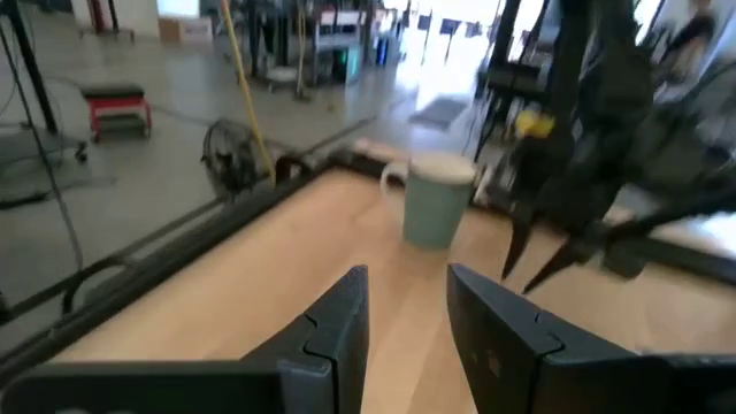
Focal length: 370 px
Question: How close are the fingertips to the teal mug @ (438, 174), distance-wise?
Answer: about 394 millimeters

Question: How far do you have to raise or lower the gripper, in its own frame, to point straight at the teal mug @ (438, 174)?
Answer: 66 millimeters down

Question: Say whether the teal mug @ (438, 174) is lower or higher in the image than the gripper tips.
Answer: higher

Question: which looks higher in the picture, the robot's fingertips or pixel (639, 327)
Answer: the robot's fingertips

